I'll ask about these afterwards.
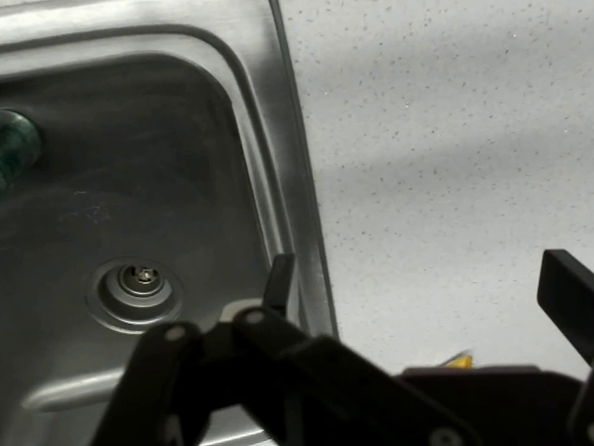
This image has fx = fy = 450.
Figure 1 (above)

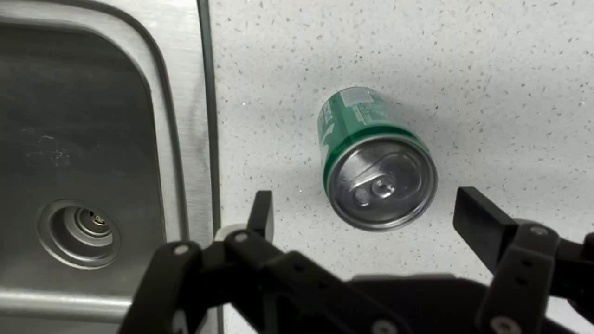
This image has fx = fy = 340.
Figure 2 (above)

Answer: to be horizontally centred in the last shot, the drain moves right.
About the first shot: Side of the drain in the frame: left.
